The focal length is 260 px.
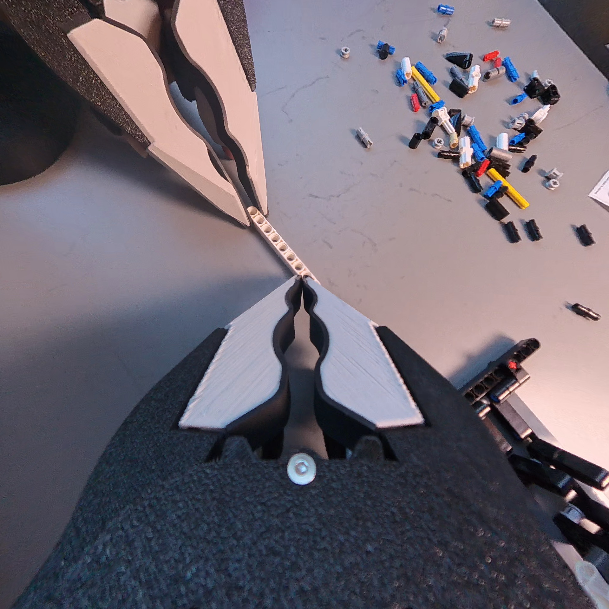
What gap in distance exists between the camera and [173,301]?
155 mm

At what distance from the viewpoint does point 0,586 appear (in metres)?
0.115

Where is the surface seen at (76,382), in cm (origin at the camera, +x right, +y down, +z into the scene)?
(-12.4, 4.2, 13.9)

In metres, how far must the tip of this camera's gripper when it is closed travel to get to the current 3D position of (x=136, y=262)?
0.105

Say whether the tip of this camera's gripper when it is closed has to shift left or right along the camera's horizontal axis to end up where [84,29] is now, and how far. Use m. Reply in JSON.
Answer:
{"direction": "left", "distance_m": 0.086}

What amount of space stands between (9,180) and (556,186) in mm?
384

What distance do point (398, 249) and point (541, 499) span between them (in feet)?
0.543

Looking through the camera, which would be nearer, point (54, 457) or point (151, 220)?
point (54, 457)

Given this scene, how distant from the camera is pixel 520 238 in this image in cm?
18.2

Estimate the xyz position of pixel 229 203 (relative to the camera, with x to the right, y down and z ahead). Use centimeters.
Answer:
(-4.5, -6.0, 15.2)

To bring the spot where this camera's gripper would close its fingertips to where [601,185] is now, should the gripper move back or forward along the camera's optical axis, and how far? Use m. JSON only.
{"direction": "forward", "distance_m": 0.053}

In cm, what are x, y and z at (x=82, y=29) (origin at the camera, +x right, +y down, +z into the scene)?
(-8.6, -10.7, 9.9)

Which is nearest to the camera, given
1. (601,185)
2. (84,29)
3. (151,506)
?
(151,506)

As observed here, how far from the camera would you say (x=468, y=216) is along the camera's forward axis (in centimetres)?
18.9

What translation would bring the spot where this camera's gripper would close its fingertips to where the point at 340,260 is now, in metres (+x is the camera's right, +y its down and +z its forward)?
(0.024, -0.015, 0.019)

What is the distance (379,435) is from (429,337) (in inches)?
4.67

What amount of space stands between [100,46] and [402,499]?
0.182 metres

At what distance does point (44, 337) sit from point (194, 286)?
0.277 ft

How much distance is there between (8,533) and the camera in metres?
0.120

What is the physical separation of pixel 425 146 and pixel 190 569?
0.259m

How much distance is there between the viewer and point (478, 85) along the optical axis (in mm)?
224

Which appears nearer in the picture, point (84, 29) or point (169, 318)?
point (84, 29)

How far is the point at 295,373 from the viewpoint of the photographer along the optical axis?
15.0cm

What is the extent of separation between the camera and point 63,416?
134 millimetres

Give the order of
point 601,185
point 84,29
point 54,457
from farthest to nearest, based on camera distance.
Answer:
point 601,185
point 54,457
point 84,29

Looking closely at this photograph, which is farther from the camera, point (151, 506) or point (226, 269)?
point (226, 269)

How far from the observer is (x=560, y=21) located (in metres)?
0.257
